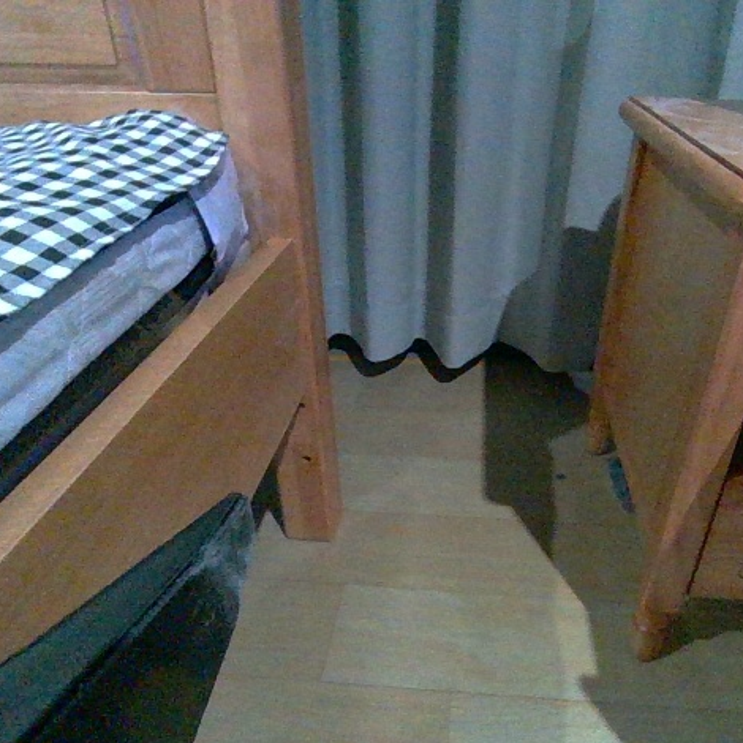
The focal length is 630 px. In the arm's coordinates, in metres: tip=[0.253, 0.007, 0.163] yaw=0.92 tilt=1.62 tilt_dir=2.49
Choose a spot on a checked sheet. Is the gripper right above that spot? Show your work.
Checked sheet: at (35, 207)
Where the gripper would land: below the image
Gap right in the image ≈ -0.216 m
Gap up in the image ≈ 0.246 m
Image right, in the arm's axes = (cos(yaw), sin(yaw)) = (cos(0.92), sin(0.92)) = (0.606, 0.796)
Image up, in the arm's axes = (-sin(yaw), cos(yaw)) = (-0.796, 0.606)
Move = gap right × image right + gap up × image up = -0.216 × (0.606, 0.796) + 0.246 × (-0.796, 0.606) = (-0.327, -0.023) m
Goal = tip + move = (0.253, 0.007) + (-0.327, -0.023) = (-0.074, -0.016) m
Distance to move = √((-0.327)² + (-0.023)²) = 0.328 m
Lined up (within 0.02 m)? 0.328 ≥ 0.02, so no
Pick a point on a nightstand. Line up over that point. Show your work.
Nightstand: at (699, 316)
Where the gripper would land: below the image
Gap right in the image ≈ 0.194 m
Gap up in the image ≈ 0.376 m
Image right, in the arm's axes = (cos(yaw), sin(yaw)) = (cos(0.92), sin(0.92)) = (0.606, 0.796)
Image up, in the arm's axes = (-sin(yaw), cos(yaw)) = (-0.796, 0.606)
Move = gap right × image right + gap up × image up = 0.194 × (0.606, 0.796) + 0.376 × (-0.796, 0.606) = (-0.182, 0.382) m
Goal = tip + move = (0.253, 0.007) + (-0.182, 0.382) = (0.071, 0.389) m
Distance to move = √((-0.182)² + 0.382²) = 0.423 m
Lined up already (within 0.02 m)? 0.423 ≥ 0.02, so no
